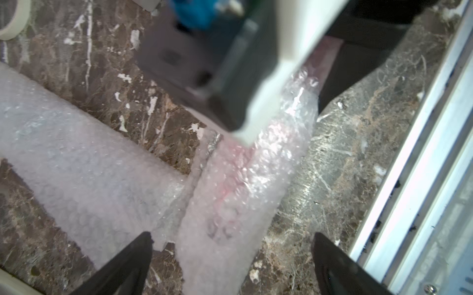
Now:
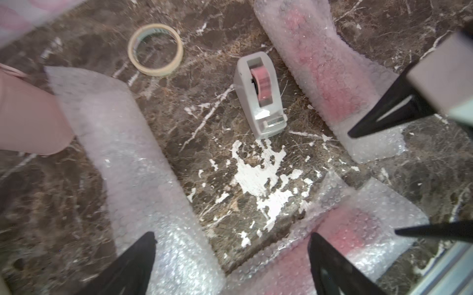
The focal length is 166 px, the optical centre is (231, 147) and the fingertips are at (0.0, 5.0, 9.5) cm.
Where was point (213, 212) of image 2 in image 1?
[152, 126]
